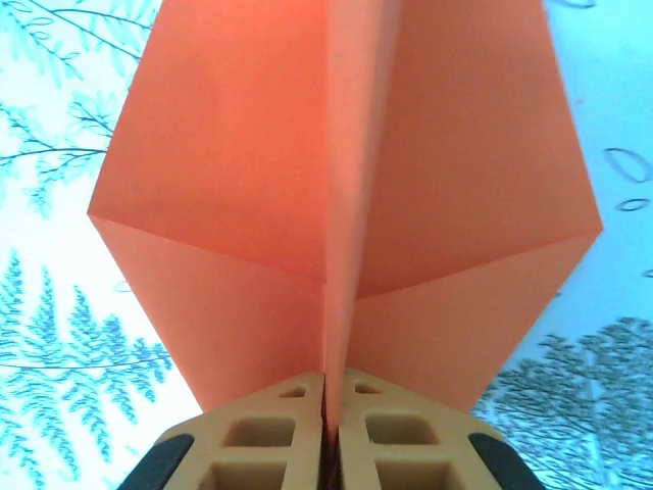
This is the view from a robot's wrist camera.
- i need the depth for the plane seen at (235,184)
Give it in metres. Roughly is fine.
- 0.09 m
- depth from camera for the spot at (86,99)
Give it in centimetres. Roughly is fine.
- 11 cm
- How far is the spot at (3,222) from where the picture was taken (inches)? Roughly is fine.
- 5 in
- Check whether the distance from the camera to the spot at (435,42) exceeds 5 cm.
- yes
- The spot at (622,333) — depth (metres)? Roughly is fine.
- 0.09 m
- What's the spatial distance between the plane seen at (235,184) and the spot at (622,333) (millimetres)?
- 92 mm
